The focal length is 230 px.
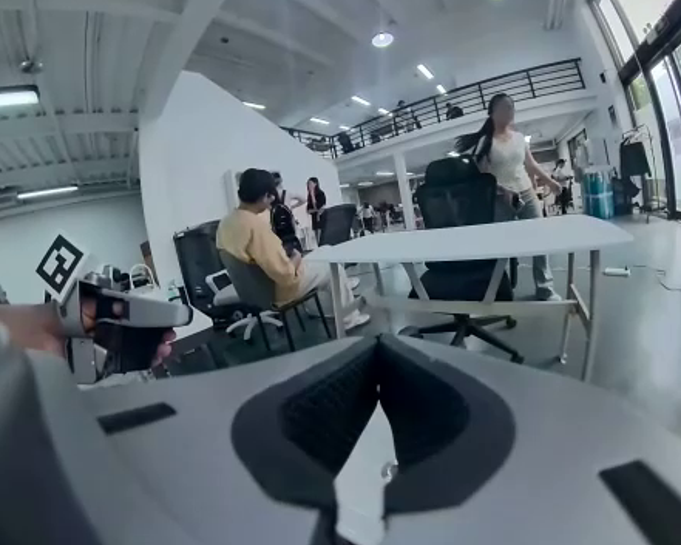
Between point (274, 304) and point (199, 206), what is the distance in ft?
7.73

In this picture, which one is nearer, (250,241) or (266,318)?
(250,241)

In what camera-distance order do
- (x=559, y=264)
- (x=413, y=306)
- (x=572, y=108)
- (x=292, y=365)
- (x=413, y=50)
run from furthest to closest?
(x=413, y=50) → (x=572, y=108) → (x=559, y=264) → (x=413, y=306) → (x=292, y=365)

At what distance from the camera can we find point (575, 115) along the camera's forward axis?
2.62m

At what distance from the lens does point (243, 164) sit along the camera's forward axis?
346.5cm

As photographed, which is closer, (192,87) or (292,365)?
(292,365)

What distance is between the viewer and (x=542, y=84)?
105.04 inches

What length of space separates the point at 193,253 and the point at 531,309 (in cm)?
267.6

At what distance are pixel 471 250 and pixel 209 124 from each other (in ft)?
12.98

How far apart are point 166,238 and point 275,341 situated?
184.4 centimetres

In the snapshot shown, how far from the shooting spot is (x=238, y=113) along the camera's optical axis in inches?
130.82

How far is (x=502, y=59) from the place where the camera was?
2.95 meters

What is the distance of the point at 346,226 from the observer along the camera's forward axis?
2.03 meters

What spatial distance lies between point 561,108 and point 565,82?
2.013ft

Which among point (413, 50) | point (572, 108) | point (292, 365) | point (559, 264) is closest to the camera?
point (292, 365)

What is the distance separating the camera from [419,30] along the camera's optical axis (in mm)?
3012

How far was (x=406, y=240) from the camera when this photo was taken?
1.00m

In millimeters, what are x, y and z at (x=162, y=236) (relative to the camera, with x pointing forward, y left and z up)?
(2408, 2059, 318)

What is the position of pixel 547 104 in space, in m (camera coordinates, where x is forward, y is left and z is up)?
(2.787, -4.208, 3.301)

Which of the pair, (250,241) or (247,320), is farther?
(247,320)

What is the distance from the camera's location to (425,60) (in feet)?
12.32

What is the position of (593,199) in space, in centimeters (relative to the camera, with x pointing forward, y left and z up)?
(238.3, -419.2, 99.4)

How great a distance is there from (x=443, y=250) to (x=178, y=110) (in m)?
3.79
